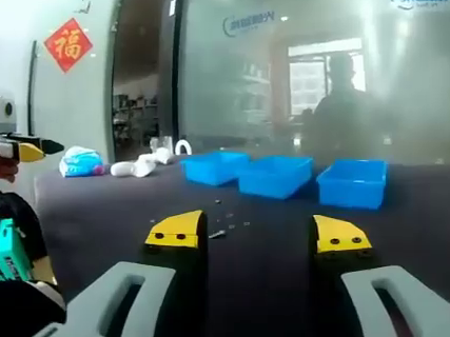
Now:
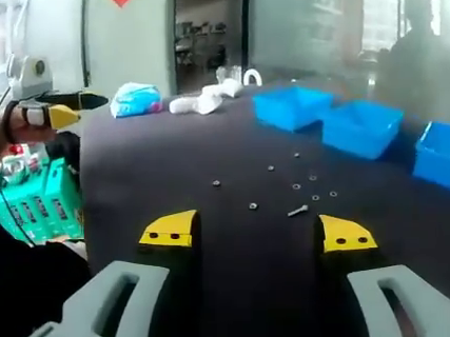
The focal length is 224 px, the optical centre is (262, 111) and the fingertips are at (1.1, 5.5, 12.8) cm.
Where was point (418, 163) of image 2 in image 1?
[322, 193]
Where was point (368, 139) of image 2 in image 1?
[279, 183]
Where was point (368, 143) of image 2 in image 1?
[279, 186]
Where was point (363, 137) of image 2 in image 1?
[274, 182]
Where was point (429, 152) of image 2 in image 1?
[329, 181]
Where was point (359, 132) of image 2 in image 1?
[272, 178]
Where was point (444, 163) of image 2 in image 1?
[347, 188]
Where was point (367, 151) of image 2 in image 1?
[278, 192]
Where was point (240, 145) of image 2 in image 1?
[171, 197]
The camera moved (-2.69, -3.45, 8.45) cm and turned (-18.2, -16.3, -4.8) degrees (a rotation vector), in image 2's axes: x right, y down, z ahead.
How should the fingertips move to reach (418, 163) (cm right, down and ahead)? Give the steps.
In image 1: (322, 193)
Lens distortion: too large to triangulate
Estimated depth ≈ 25.8 cm
Right of the camera ≈ 22.4 cm
Down from the camera ≈ 7.6 cm
From the fingertips = (right, down, depth) - fingertips = (22.4, 7.6, 25.8) - (1.1, 5.5, 12.8) = (21.3, 2.1, 13.0) cm
Is that point where the fingertips would close? no
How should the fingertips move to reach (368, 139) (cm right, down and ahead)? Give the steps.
In image 1: (279, 183)
Lens distortion: too large to triangulate
Estimated depth ≈ 31.8 cm
Right of the camera ≈ 16.4 cm
Down from the camera ≈ 4.4 cm
From the fingertips = (right, down, depth) - fingertips = (16.4, 4.4, 31.8) - (1.1, 5.5, 12.8) = (15.3, -1.1, 19.0) cm
Is that point where the fingertips would close? no
